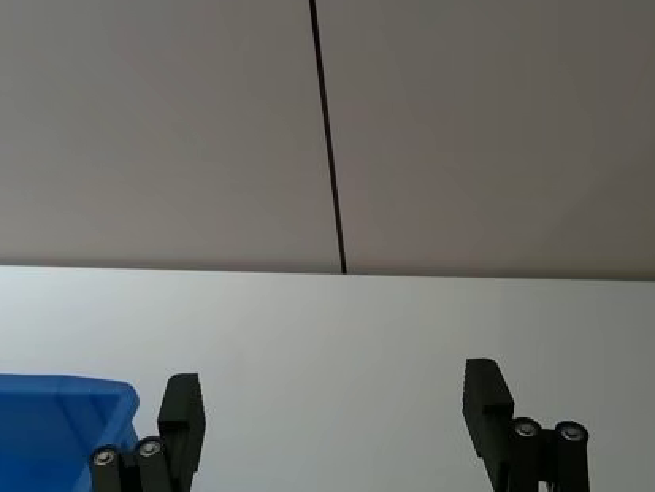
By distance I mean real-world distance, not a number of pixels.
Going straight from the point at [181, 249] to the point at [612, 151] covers 0.371 metres.
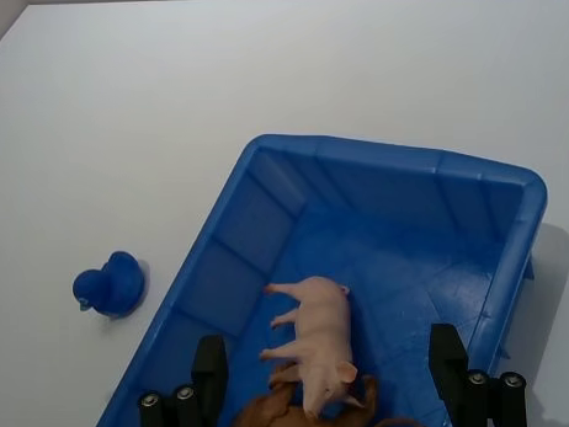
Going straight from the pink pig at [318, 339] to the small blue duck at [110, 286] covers 0.197 metres.
